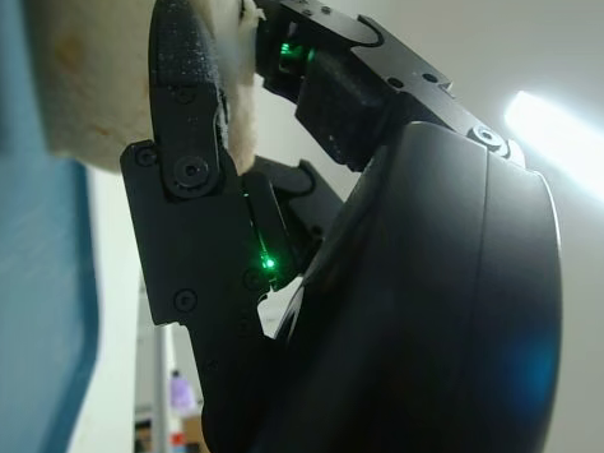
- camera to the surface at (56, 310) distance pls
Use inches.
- 8.3in
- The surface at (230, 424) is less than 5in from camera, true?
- yes
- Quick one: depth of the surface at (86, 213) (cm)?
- 24.7cm
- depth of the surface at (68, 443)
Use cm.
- 19.7cm
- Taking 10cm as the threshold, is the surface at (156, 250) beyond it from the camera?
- no
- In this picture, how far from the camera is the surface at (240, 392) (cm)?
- 7.0cm
